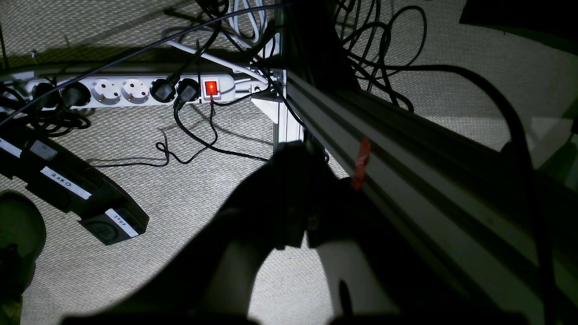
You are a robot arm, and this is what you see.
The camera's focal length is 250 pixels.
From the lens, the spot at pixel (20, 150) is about 44 centimetres away.
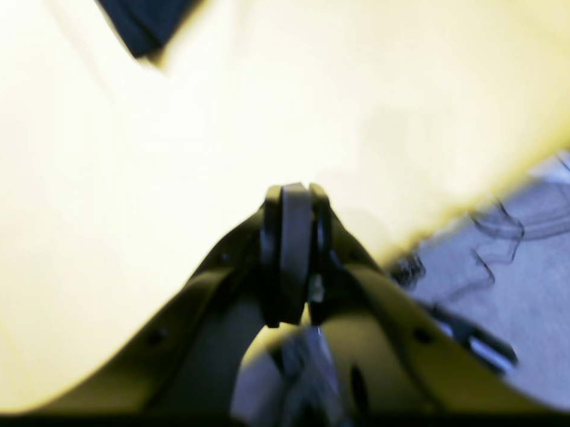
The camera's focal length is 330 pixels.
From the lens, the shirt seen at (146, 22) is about 20 centimetres away.
